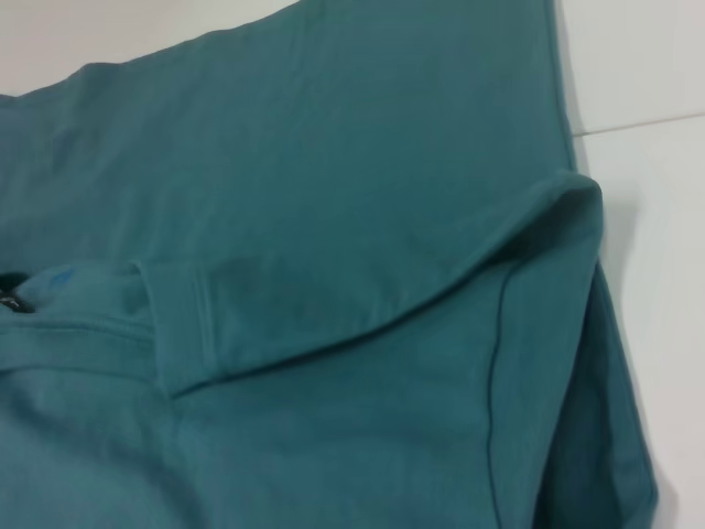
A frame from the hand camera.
What's the camera depth reading for point (505,310) in mm? A rough figure will do. Digits only.
263
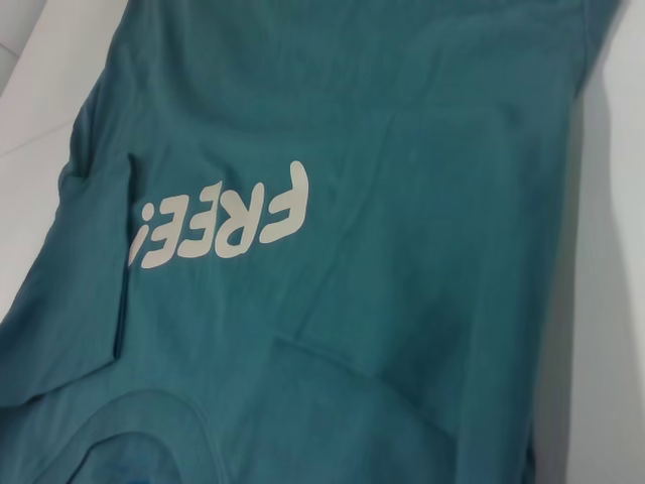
What's the camera depth reading for point (447,23) in mm? A rough figure will do. Digits only.
332
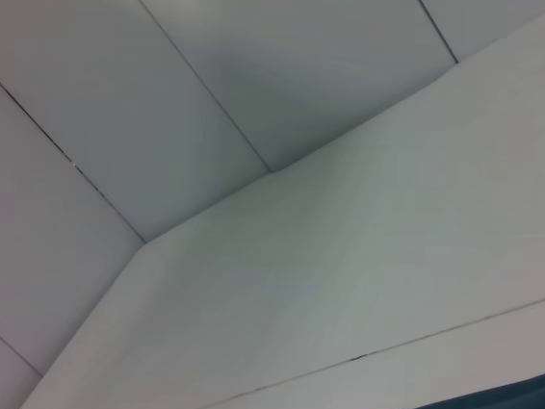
What's the camera depth reading for point (56,168) in mm? A rough figure will do. Digits only.
1197
